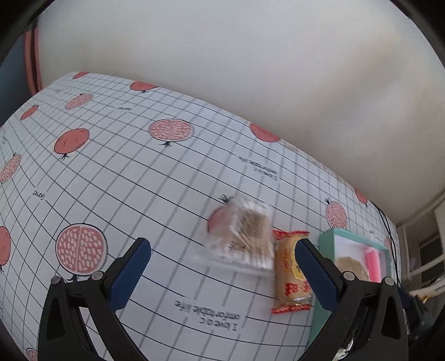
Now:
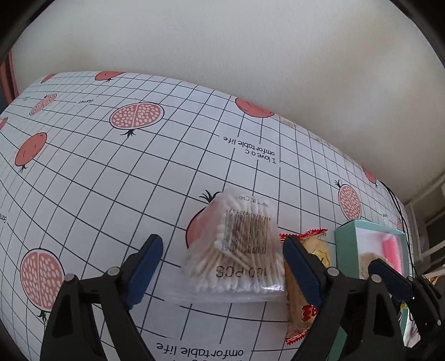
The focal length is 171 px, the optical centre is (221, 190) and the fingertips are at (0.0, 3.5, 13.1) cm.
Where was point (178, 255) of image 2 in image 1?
[201, 236]
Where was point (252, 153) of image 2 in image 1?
[259, 170]
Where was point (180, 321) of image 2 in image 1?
[196, 285]
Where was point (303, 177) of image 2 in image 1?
[297, 192]
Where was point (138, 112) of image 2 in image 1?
[172, 127]
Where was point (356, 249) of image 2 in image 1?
[333, 252]
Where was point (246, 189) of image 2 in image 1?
[252, 196]
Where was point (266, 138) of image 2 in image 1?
[271, 160]
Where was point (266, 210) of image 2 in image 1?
[265, 212]
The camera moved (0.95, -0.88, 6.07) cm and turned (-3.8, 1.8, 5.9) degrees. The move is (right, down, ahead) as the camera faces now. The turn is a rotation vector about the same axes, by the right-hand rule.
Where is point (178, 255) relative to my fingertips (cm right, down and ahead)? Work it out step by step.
Match in image 1: (201, 236)
Lens distortion: small
Without the rotation = (201, 236) rotated by (3.8, -1.8, -5.9) degrees = (200, 226)
Disparity in y = 226 - 255 = -29 px
Pixels from centre = 226 - 190 = 36 px
Depth = (focal length * move down - pixels from centre * move ahead) / disparity = (171 * (-0.88) - 36 * 6.07) / (-29) = (-150.48 - 218.52) / (-29) = -369 / (-29) = 12.7 cm
Right of the camera ≈ -3.5 cm
Down from the camera ≈ 5.2 cm
From the fingertips = (right, down, depth) - fingertips = (-3.5, 5.2, 12.7) - (0.0, 3.5, 13.1) = (-3.5, 1.7, -0.4) cm
Would the fingertips close on that exact spot? maybe
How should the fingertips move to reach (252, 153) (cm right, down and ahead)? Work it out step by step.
Match in image 1: (259, 170)
Lens distortion: small
Without the rotation = (259, 170) rotated by (3.8, -1.8, -5.9) degrees = (251, 155)
Disparity in y = 155 - 153 = 2 px, too small to triangulate
Depth by eye ≈ 19.3 cm
Right of the camera ≈ 3.5 cm
Down from the camera ≈ -4.4 cm
From the fingertips = (right, down, depth) - fingertips = (3.5, -4.4, 19.3) - (0.0, 3.5, 13.1) = (3.5, -7.9, 6.2) cm
Would the fingertips close on that exact spot? no
